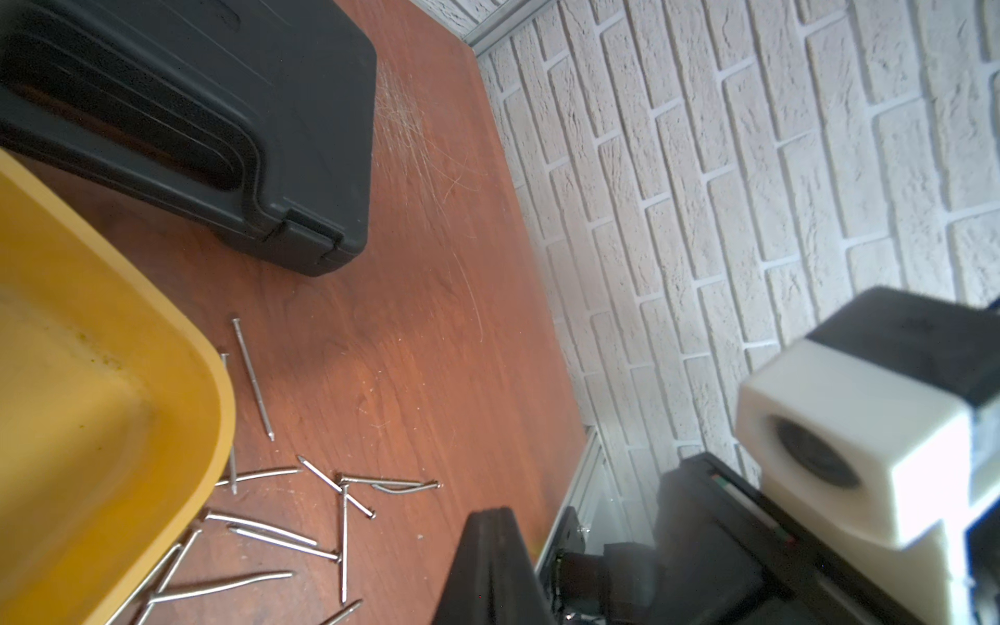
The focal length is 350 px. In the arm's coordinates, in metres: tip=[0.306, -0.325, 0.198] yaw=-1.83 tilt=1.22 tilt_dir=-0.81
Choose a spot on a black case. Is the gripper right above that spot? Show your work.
Black case: pixel (206, 105)
Going straight down, the gripper lands at: (216, 514)
Error right in the picture ≈ -0.079 m
Error up in the picture ≈ 0.168 m
Picture right, in the arm's axes = (cos(yaw), sin(yaw)) = (cos(-1.83), sin(-1.83)) = (-0.256, -0.967)
Picture up, in the arm's axes = (-sin(yaw), cos(yaw)) = (0.967, -0.256)
Move = error right · picture right + error up · picture up = -0.079 · (-0.256, -0.967) + 0.168 · (0.967, -0.256) = (0.183, 0.033) m
Goal = tip + move = (0.306, -0.325) + (0.183, 0.033) = (0.489, -0.292) m
Length of the move = √(0.183² + 0.033²) = 0.186 m
Lined up (within 0.02 m)? 0.186 ≥ 0.02, so no
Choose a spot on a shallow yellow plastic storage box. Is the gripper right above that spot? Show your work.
Shallow yellow plastic storage box: pixel (116, 391)
Going straight down, the gripper lands at: (216, 514)
Error right in the picture ≈ -0.058 m
Error up in the picture ≈ 0.050 m
Picture right, in the arm's axes = (cos(yaw), sin(yaw)) = (cos(-1.83), sin(-1.83)) = (-0.256, -0.967)
Picture up, in the arm's axes = (-sin(yaw), cos(yaw)) = (0.967, -0.256)
Move = error right · picture right + error up · picture up = -0.058 · (-0.256, -0.967) + 0.050 · (0.967, -0.256) = (0.063, 0.043) m
Goal = tip + move = (0.306, -0.325) + (0.063, 0.043) = (0.369, -0.282) m
Length of the move = √(0.063² + 0.043²) = 0.076 m
Lined up (within 0.02 m)? 0.076 ≥ 0.02, so no
